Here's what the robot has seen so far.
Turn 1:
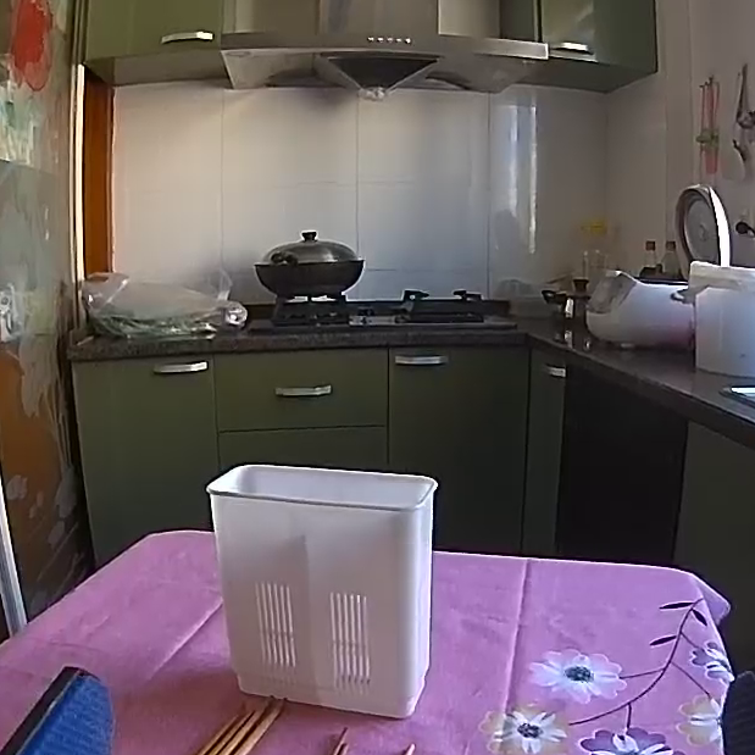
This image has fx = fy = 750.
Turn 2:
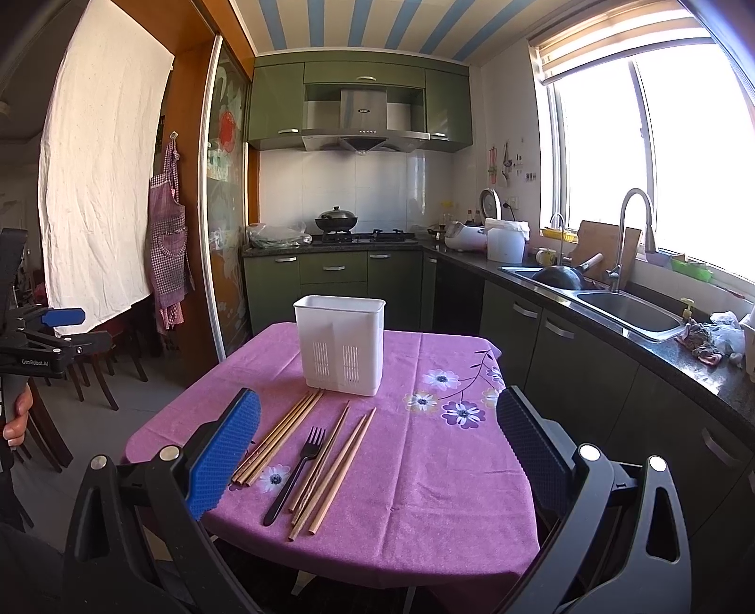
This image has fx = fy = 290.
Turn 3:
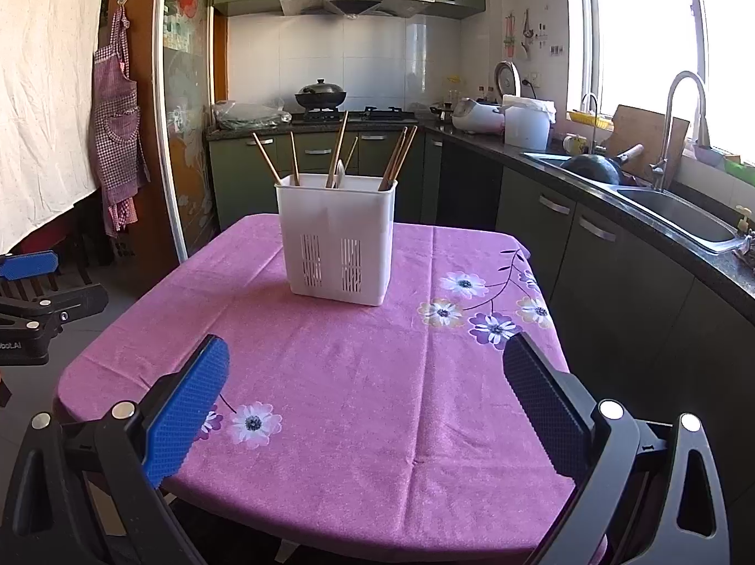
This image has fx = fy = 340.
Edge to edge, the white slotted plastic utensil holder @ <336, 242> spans 5.5 inches.
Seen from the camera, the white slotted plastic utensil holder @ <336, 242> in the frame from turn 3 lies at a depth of 16.0 inches.
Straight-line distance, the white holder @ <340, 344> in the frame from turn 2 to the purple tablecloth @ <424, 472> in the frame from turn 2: 9.2 inches.
